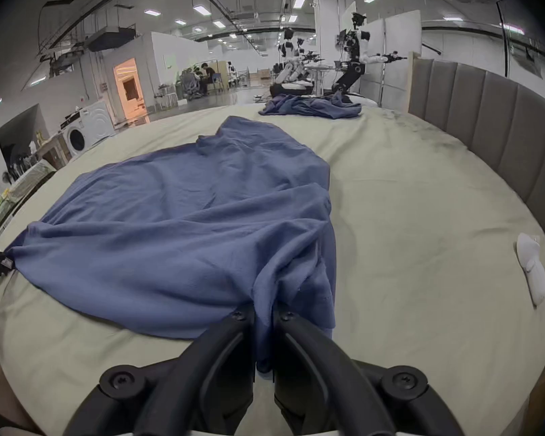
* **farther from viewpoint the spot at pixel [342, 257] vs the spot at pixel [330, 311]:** the spot at pixel [342, 257]
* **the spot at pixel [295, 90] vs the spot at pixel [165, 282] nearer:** the spot at pixel [165, 282]
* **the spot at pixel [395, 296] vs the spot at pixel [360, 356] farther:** the spot at pixel [395, 296]
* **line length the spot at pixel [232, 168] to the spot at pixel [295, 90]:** 3.885 m
